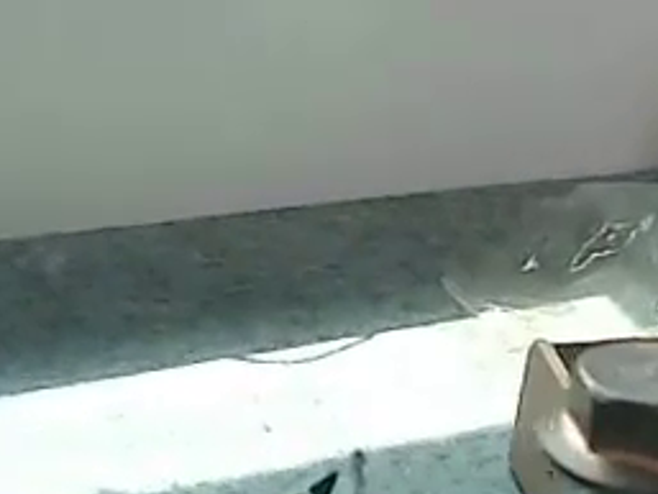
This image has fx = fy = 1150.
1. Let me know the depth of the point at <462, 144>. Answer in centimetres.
It's about 57.0 cm away.
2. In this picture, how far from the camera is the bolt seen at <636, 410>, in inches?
Its depth is about 4.6 in.
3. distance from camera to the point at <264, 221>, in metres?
Close to 0.536 m.
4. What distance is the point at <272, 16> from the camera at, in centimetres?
Roughly 49.9 cm from the viewpoint.
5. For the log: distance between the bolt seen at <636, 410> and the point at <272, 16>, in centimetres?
I get 40.2 cm.
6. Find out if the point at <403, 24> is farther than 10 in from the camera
yes
